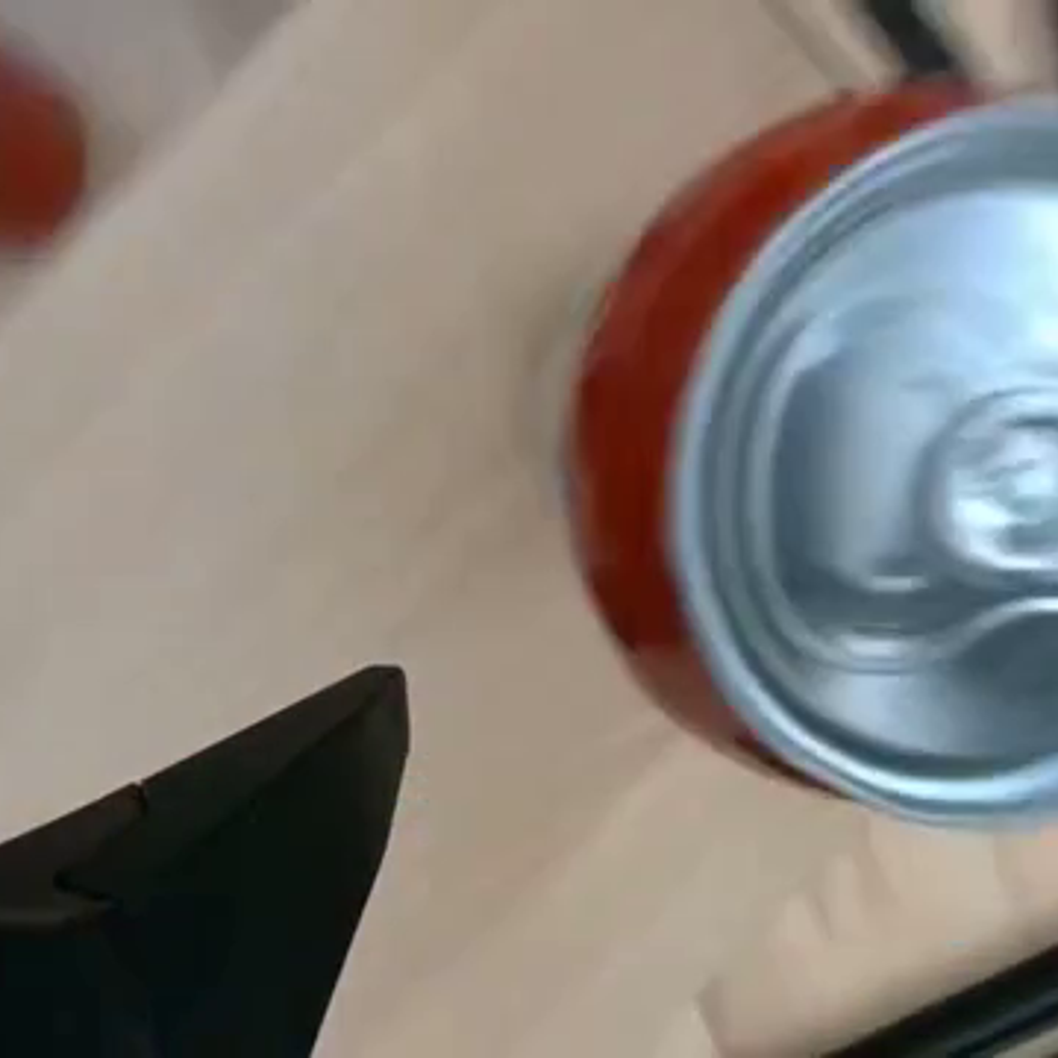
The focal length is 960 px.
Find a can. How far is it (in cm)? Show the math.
Position in the image: (936, 430)
Endpoints: (891, 809), (985, 101)
Size in the image = √((985 - 891)² + (809 - 101)²) = 714 px
True size ≈ 5.2 cm
Depth = focal length · true size / size in the image = 960 · 5.2 / 714 = 7.0 cm
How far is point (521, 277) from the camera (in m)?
0.18
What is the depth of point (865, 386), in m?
0.07
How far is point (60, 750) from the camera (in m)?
0.18
